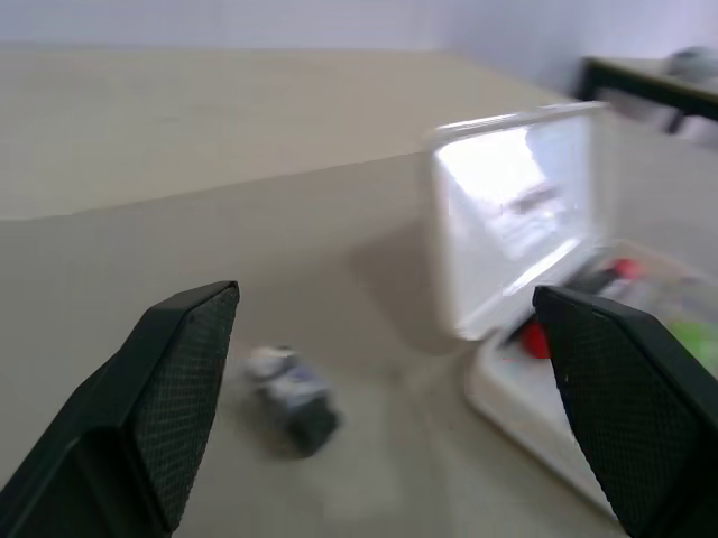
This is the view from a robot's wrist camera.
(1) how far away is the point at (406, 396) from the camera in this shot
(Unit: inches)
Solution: 6.6
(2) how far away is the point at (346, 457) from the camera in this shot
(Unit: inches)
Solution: 5.6
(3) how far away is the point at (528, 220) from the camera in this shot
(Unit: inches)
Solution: 8.5
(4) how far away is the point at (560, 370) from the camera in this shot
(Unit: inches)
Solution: 3.5
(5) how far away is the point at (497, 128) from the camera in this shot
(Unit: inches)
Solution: 7.5
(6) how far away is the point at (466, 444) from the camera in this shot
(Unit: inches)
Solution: 6.0
